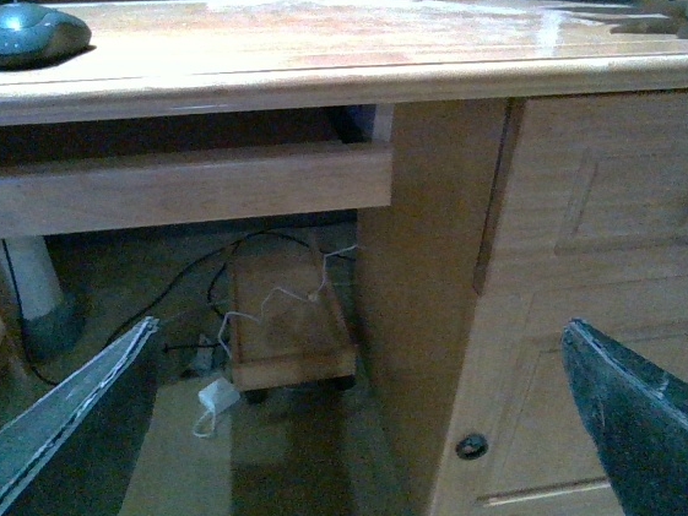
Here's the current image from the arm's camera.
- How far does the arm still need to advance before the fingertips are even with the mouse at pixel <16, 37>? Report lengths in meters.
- Around 0.26 m to go.
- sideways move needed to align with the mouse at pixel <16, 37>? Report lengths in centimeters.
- About 21 cm to the left, I think.
